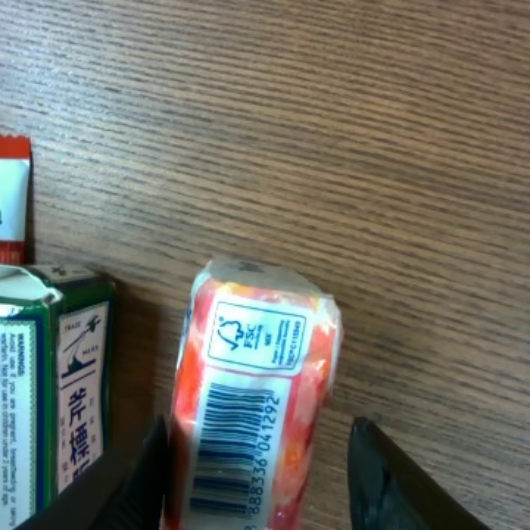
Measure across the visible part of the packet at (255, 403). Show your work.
Actual size ≈ 2.5 cm
Endpoints: (175, 389), (317, 415)
Size in the image = √((317 − 175)² + (415 − 389)²) = 144 px
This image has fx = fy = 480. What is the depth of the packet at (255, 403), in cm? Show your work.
Distance = focal length × actual size / size in the image = 480 × 2.5 / 144 = 8.3 cm
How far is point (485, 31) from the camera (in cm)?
12.9
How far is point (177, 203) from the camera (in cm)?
14.2
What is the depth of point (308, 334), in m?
0.078
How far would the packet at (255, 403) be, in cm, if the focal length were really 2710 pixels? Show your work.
Distance = focal length × actual size / size in the image = 2710 × 2.5 / 144 = 47.0 cm
